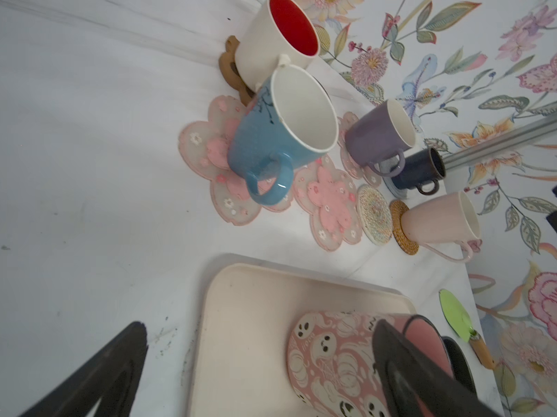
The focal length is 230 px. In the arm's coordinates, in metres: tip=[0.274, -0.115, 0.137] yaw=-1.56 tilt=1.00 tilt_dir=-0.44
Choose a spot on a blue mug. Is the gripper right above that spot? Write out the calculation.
Blue mug: pixel (287, 129)
Going straight down, the gripper lands at: (169, 322)
Offset right in the image: about 0.042 m
Offset up in the image: about 0.131 m
Image right, in the arm's axes = (cos(yaw), sin(yaw)) = (cos(-1.56), sin(-1.56)) = (0.011, -1.000)
Image up, in the arm's axes = (-sin(yaw), cos(yaw)) = (1.000, 0.011)
Move = offset right * image right + offset up * image up = 0.042 * (0.011, -1.000) + 0.131 * (1.000, 0.011) = (0.131, -0.041) m
Target = tip + move = (0.274, -0.115) + (0.131, -0.041) = (0.405, -0.156) m
Length of the move = sqrt(0.131^2 + (-0.041)^2) = 0.137 m
Lined up (within 0.02 m)? 0.137 >= 0.02, so no
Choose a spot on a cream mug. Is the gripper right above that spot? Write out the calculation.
Cream mug: pixel (442, 220)
Going straight down, the gripper lands at: (169, 322)
Offset right in the image: about 0.415 m
Offset up in the image: about 0.137 m
Image right, in the arm's axes = (cos(yaw), sin(yaw)) = (cos(-1.56), sin(-1.56)) = (0.011, -1.000)
Image up, in the arm's axes = (-sin(yaw), cos(yaw)) = (1.000, 0.011)
Move = offset right * image right + offset up * image up = 0.415 * (0.011, -1.000) + 0.137 * (1.000, 0.011) = (0.142, -0.413) m
Target = tip + move = (0.274, -0.115) + (0.142, -0.413) = (0.416, -0.528) m
Length of the move = sqrt(0.142^2 + (-0.413)^2) = 0.437 m
Lined up (within 0.02 m)? 0.437 >= 0.02, so no
